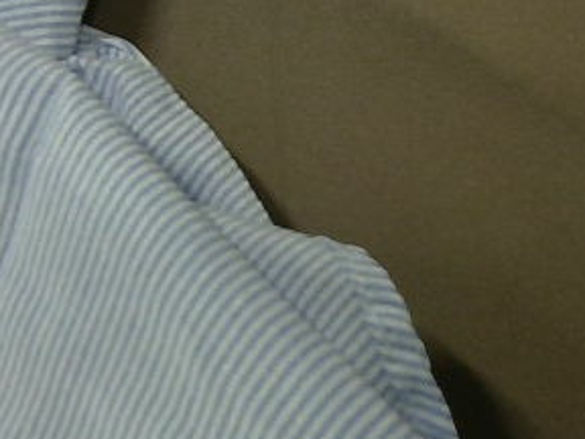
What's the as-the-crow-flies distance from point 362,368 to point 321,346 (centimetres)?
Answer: 1.5
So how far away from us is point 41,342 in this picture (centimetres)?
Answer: 20.8
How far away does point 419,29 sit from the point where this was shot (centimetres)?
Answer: 20.5
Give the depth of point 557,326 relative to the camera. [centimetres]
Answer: 19.4
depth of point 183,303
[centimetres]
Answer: 18.3
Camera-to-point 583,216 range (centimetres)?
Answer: 19.3
